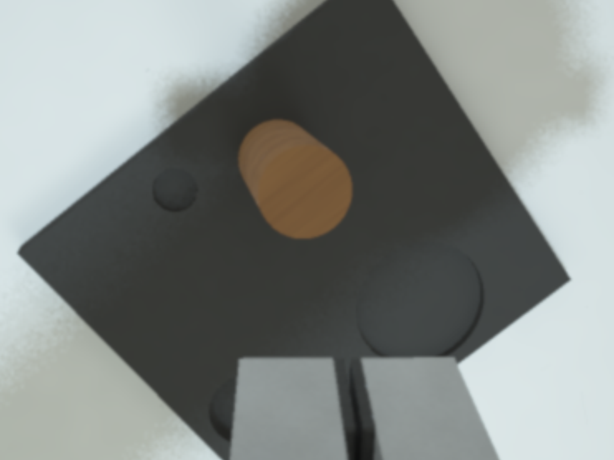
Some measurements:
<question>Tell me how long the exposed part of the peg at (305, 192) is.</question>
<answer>4.4 centimetres</answer>
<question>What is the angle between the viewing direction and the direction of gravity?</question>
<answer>20°</answer>
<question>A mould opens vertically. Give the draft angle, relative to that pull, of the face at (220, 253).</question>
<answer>90°</answer>
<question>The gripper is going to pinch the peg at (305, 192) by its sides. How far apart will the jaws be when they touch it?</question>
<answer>2.3 centimetres</answer>
